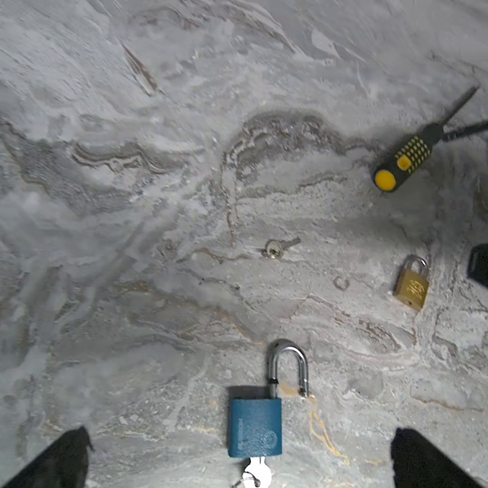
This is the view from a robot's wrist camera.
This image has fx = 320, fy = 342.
**Question:** If a laser pointer held at the blue padlock at x=254, y=426 put its dot on the shut brass padlock at x=411, y=289, in which direction across the image was it shining, left or right? Format: JSON
**Answer:** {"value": "right"}

**Question:** Swiping on a touchscreen showing this image from the shut brass padlock at x=411, y=289 straight over to the blue padlock at x=254, y=426, would the swipe go left or right? Format: JSON
**Answer:** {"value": "left"}

